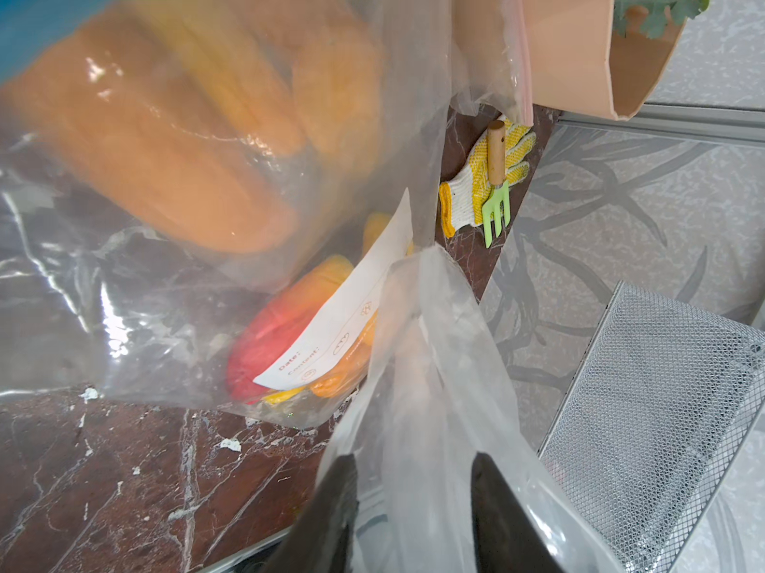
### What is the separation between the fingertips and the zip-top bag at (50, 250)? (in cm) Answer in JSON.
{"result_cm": 23.1}

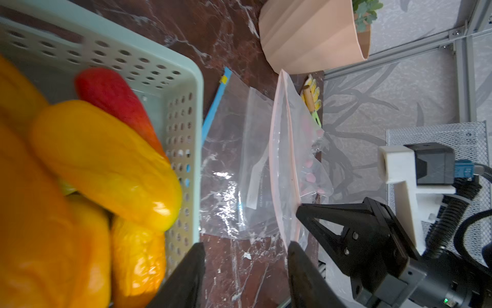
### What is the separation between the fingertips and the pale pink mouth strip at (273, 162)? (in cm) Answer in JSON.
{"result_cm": 13.1}

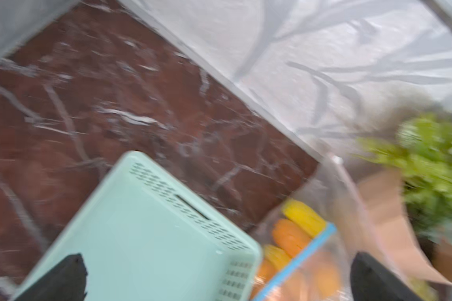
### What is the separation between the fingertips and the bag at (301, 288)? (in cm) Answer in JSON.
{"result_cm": 44.9}

